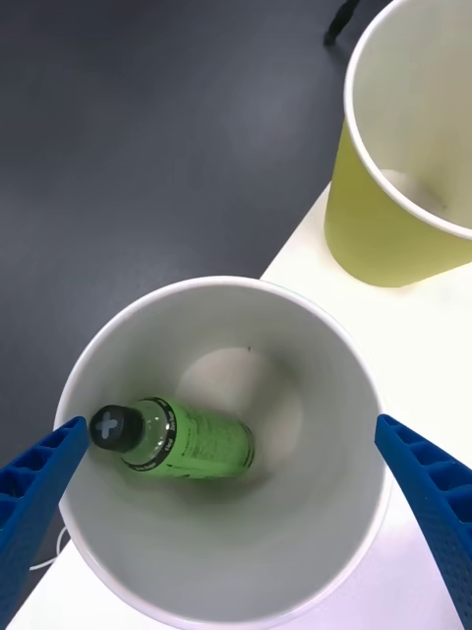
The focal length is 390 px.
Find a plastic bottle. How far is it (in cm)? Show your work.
Pixel: (181, 438)
Edges: (169, 476), (173, 402)
Size in the image = sqrt((173 - 169)**2 + (476 - 402)**2) = 74 px
Physical size ~ 5.3 cm
Distance from the camera = focal length * physical size / size in the image = 390 * 5.3 / 74 = 27.9 cm
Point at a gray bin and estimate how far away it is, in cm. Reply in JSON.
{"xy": [306, 394], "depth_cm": 41.0}
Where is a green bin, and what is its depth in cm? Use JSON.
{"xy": [388, 237], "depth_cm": 31.7}
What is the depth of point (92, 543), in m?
0.235
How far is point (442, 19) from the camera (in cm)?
29.9
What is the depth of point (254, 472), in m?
0.426
